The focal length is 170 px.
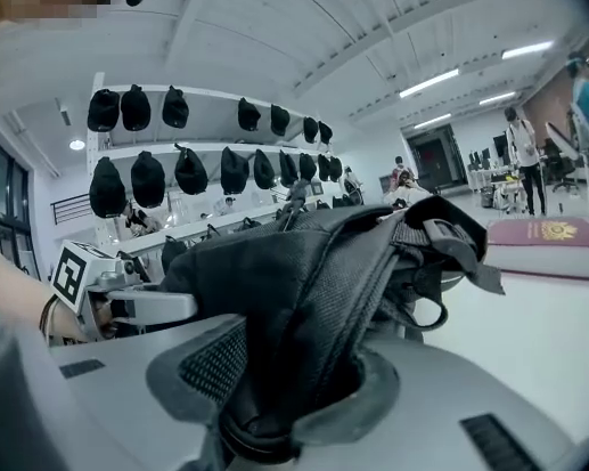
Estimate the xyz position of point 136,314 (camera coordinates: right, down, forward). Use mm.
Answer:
(-150, 78, 118)

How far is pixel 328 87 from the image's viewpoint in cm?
238.2

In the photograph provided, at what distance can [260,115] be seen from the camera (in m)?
1.01

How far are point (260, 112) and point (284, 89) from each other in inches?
64.01

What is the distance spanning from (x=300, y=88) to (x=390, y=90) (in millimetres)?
2115

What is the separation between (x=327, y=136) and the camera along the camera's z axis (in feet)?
5.35

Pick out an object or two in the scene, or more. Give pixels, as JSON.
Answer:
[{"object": "padded strap", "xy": [313, 277]}]

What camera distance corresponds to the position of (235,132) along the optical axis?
4.612 feet

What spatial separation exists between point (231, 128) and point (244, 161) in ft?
2.56

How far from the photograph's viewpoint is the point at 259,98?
87.80 inches

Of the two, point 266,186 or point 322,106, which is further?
point 322,106

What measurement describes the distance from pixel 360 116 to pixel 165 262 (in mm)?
4644

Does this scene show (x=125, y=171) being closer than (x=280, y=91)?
Yes

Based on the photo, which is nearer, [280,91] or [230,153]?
[230,153]

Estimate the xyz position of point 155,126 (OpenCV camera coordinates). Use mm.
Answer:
(-975, -783, 862)

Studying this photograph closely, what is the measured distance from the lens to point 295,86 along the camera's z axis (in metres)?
2.18

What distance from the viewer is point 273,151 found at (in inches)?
44.45

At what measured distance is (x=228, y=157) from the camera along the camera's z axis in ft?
2.72
